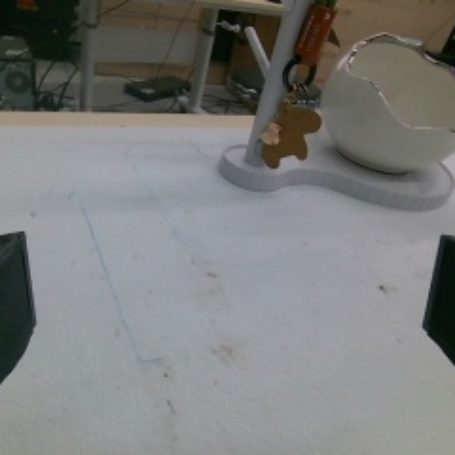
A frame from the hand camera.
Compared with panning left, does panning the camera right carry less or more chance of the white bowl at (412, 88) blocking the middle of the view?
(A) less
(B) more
(B) more
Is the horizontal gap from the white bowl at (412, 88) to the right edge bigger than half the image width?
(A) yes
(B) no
(B) no
